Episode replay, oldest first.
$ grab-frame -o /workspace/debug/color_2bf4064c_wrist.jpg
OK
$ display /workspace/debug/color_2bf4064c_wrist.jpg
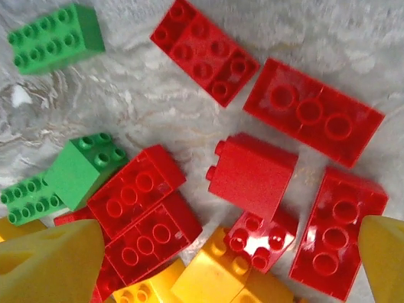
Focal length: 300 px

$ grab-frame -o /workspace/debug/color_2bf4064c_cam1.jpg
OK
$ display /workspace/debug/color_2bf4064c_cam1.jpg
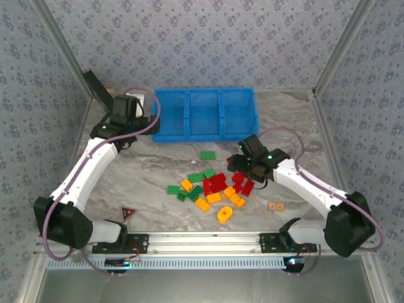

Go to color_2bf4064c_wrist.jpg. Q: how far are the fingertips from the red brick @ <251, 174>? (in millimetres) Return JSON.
{"result_mm": 65}
